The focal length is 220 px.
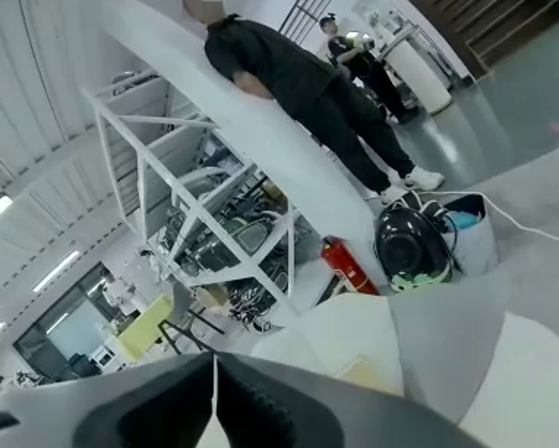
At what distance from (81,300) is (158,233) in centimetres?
367.4

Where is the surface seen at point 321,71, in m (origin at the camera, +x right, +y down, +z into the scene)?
(0.242, -0.759, 1.041)

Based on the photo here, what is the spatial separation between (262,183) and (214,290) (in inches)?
100.67

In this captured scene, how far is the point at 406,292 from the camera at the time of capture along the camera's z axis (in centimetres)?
55.3

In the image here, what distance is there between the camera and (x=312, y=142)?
4.151ft

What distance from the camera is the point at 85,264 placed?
3.763 metres

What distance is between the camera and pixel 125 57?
5.600ft

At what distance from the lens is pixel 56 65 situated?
1112 millimetres

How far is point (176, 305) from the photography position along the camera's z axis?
1.827 meters

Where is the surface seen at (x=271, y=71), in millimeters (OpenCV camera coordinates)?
(-3, -789, 1056)

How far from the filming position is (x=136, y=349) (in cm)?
204.8

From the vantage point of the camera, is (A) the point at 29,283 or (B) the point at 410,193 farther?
(A) the point at 29,283

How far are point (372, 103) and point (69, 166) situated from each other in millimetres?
3501

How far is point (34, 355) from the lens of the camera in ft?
8.786

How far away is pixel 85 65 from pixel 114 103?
1.246 metres

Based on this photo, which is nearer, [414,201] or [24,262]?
[414,201]

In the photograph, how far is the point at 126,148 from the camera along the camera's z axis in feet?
4.912

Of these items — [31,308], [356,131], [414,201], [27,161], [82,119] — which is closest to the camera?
[414,201]

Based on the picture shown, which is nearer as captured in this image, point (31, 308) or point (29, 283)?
point (29, 283)

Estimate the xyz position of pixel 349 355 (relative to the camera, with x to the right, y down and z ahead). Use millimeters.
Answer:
(195, 329, 530)

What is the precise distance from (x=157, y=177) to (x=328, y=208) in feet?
3.827

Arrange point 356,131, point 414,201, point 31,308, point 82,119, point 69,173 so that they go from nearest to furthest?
point 414,201 < point 356,131 < point 82,119 < point 69,173 < point 31,308

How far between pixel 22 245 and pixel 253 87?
13.886 ft
